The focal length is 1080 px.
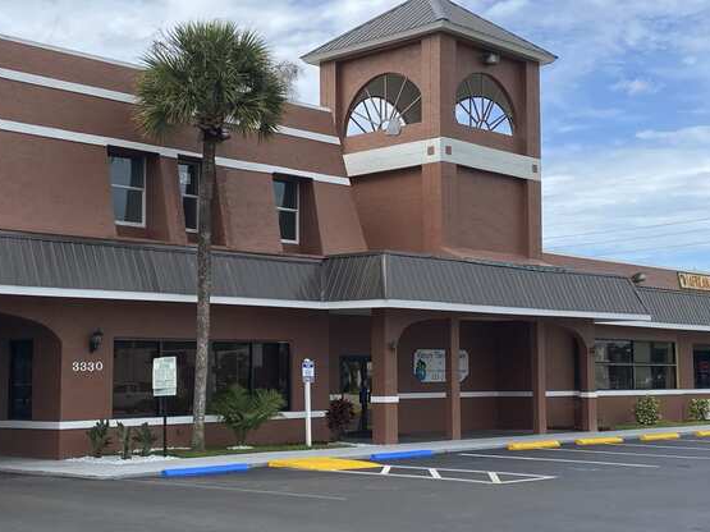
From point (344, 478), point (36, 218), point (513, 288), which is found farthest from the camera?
point (513, 288)

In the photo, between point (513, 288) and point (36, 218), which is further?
point (513, 288)

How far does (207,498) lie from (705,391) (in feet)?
92.1

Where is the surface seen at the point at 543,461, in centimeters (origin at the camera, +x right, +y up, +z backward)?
(401, -416, -2297)

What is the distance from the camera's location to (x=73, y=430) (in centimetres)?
2244

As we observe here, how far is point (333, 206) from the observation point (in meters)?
29.8

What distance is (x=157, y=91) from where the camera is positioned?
74.5 ft

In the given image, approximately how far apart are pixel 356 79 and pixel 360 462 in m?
15.0

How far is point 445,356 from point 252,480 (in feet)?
44.2

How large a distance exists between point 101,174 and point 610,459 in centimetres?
1303

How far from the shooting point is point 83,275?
70.9ft

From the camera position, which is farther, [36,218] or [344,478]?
[36,218]

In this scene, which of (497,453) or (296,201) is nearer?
(497,453)

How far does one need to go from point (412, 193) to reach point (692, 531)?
1961cm

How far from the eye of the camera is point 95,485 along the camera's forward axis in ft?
58.3

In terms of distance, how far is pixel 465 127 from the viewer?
104 feet

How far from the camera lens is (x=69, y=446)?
73.4 ft

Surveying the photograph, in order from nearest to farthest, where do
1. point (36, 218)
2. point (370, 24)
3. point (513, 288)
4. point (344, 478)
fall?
point (344, 478) < point (36, 218) < point (513, 288) < point (370, 24)

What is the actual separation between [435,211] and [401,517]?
17499 mm

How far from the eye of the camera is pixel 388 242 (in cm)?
3196

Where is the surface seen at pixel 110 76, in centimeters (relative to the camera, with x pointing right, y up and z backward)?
(-573, 446, -2547)

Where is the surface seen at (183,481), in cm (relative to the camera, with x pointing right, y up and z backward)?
(-293, -368, -1850)

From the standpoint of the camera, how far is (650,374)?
122 feet
